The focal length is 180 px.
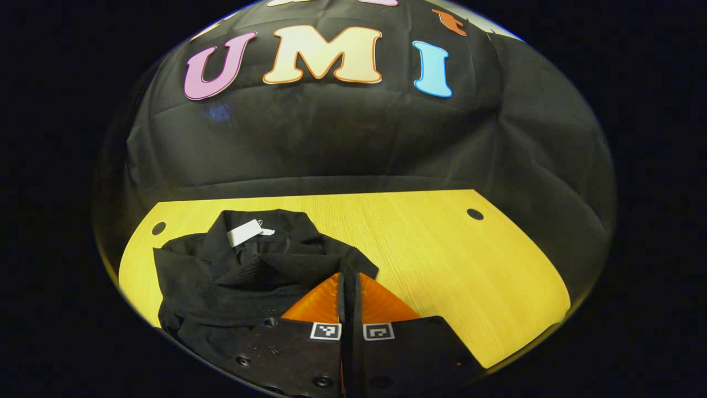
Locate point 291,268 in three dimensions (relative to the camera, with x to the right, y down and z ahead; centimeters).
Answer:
(-6.3, 7.8, 15.8)

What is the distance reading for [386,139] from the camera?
1.693ft

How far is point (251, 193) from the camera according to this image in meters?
0.500

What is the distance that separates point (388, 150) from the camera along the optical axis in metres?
0.536

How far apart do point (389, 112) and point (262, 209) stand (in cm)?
46.7

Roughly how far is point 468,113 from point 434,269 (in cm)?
64.9

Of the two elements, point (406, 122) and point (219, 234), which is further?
point (406, 122)

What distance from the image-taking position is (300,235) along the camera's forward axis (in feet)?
0.868

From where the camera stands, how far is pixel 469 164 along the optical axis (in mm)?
620

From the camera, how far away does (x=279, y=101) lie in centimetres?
38.4

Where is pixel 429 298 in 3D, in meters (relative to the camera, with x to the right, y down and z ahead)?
(0.106, 0.154, 0.192)

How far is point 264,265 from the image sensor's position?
0.159m

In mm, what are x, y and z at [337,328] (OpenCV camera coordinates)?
(-7, 66, 60)

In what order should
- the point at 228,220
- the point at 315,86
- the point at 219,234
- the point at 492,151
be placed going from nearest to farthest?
the point at 219,234 → the point at 228,220 → the point at 315,86 → the point at 492,151

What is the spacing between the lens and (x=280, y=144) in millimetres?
454

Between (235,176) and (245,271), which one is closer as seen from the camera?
(245,271)

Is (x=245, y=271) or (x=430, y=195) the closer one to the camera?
(x=245, y=271)

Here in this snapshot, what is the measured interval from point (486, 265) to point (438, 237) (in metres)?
0.125

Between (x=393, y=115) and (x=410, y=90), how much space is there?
118 mm

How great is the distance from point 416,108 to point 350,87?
22.5 cm

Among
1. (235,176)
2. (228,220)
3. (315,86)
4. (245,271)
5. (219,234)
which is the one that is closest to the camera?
(245,271)

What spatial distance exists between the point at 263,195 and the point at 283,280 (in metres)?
0.421

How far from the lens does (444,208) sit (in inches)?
15.76
